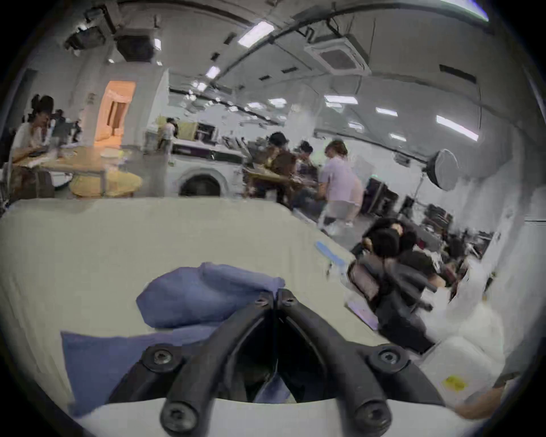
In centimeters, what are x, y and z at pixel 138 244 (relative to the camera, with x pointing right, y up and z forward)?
(-43.0, -8.0, 39.5)

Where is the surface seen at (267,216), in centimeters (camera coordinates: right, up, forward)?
(-3.3, 1.2, 94.7)

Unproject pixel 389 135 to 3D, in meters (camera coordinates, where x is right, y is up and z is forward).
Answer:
(5.163, 3.728, 5.375)

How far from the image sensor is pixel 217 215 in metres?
0.763

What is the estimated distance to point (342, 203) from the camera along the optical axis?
49.02 inches

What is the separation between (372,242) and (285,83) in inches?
308.51

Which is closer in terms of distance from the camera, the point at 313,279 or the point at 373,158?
the point at 313,279

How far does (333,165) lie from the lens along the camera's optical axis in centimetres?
130.7

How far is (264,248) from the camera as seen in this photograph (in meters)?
0.630

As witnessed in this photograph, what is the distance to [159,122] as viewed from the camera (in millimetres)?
4363

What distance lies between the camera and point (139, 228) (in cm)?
45.9

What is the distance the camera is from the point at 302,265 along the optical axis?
23.91 inches

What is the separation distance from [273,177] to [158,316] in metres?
1.358

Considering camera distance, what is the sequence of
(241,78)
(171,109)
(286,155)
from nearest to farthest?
(286,155) < (171,109) < (241,78)

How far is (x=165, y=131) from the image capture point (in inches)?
156.99

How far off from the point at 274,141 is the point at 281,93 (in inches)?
255.08

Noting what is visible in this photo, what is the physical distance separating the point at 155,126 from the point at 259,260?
20.761 feet

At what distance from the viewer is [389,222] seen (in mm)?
1101

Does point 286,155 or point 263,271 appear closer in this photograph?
point 263,271

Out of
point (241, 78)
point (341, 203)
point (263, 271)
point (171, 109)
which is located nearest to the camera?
point (263, 271)

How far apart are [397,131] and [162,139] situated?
9.101 metres

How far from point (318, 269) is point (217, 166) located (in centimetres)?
99.7

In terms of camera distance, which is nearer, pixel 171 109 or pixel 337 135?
pixel 171 109
